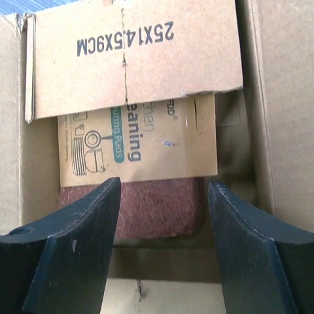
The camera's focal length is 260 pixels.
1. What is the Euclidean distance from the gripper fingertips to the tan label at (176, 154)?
about 2.7 cm
